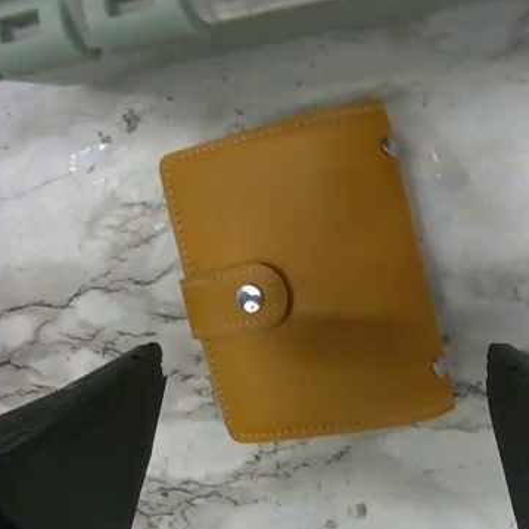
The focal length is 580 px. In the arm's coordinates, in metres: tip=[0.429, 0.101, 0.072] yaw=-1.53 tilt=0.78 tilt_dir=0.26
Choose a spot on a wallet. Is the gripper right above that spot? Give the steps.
Wallet: at (305, 283)
Where the gripper would land: (353, 330)
Offset right in the picture ≈ -0.015 m
Offset up in the picture ≈ 0.016 m
Picture right, in the arm's axes = (cos(yaw), sin(yaw)) = (cos(-1.53), sin(-1.53)) = (0.041, -0.999)
Picture up, in the arm's axes = (-sin(yaw), cos(yaw)) = (0.999, 0.041)
Move = offset right × picture right + offset up × picture up = -0.015 × (0.041, -0.999) + 0.016 × (0.999, 0.041) = (0.015, 0.016) m
Target = tip + move = (0.429, 0.101) + (0.015, 0.016) = (0.444, 0.117) m
Length of the move = √(0.015² + 0.016²) = 0.022 m
Lined up (within 0.02 m)? 0.022 ≥ 0.02, so no
